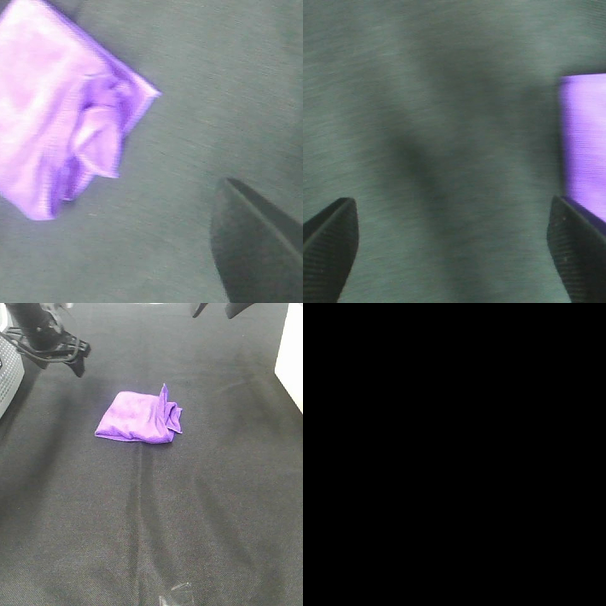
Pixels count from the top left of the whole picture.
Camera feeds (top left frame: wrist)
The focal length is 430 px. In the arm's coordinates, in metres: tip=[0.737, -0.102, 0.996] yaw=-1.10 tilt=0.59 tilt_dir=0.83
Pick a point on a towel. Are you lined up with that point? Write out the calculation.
Towel: pixel (46, 108)
Going straight down, the gripper lands at: (157, 192)
Offset right in the picture ≈ -0.090 m
Offset up in the picture ≈ 0.070 m
Picture right, in the arm's axes = (cos(yaw), sin(yaw)) = (cos(-1.10), sin(-1.10)) = (0.454, -0.891)
Picture up, in the arm's axes = (-sin(yaw), cos(yaw)) = (0.891, 0.454)
Move = offset right · picture right + offset up · picture up = -0.090 · (0.454, -0.891) + 0.070 · (0.891, 0.454) = (0.022, 0.112) m
Goal = tip + move = (0.737, -0.102) + (0.022, 0.112) = (0.759, 0.010) m
Distance to move = √(0.022² + 0.112²) = 0.114 m
Lined up (within 0.02 m)? 0.114 ≥ 0.02, so no
